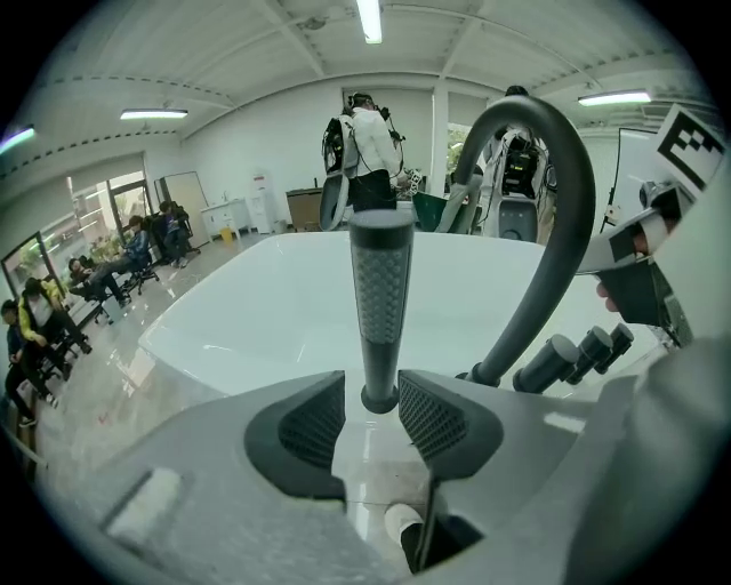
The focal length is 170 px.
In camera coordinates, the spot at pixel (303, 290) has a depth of 83.3 cm.
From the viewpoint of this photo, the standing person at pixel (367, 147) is 95.4 cm away.
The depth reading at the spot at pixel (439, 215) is 228.6 cm.
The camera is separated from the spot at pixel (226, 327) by 45.4 cm.
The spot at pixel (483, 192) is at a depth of 101.2 cm.
